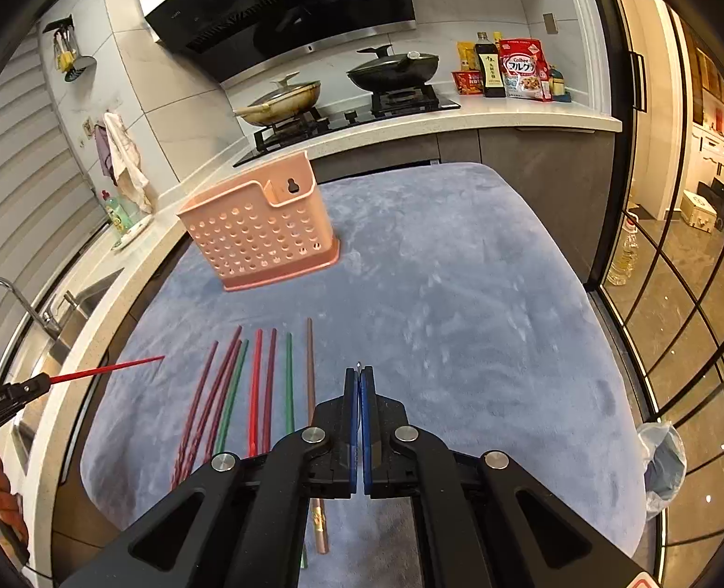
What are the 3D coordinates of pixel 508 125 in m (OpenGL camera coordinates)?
(0.394, 0.461, -0.611)

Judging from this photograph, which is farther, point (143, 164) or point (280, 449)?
point (143, 164)

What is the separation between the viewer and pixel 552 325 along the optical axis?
23.2 centimetres

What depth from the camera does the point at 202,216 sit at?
316 millimetres

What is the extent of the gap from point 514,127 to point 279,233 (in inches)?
27.92

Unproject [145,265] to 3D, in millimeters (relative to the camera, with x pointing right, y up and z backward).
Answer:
(-487, 71, -515)

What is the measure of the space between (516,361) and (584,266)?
1.077 metres

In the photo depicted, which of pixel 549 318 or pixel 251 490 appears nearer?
pixel 251 490

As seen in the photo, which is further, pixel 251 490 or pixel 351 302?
pixel 351 302

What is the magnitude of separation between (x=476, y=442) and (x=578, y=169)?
36.54 inches

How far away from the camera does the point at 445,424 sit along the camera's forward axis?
0.663 feet

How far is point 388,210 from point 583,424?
0.396 metres

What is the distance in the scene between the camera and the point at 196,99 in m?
0.835

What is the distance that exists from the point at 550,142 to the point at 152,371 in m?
1.066

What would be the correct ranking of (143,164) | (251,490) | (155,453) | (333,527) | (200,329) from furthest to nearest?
1. (143,164)
2. (200,329)
3. (155,453)
4. (333,527)
5. (251,490)

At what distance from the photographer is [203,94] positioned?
34.35 inches

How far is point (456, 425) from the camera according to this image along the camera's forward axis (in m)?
0.199

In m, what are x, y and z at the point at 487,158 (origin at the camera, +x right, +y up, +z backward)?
(0.356, 0.389, -0.704)

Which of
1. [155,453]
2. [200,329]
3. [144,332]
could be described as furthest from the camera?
[144,332]

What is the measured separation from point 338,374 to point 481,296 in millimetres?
163

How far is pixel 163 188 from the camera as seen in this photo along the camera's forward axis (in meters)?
0.794

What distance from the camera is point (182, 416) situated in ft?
0.863

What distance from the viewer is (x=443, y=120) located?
25.00 inches
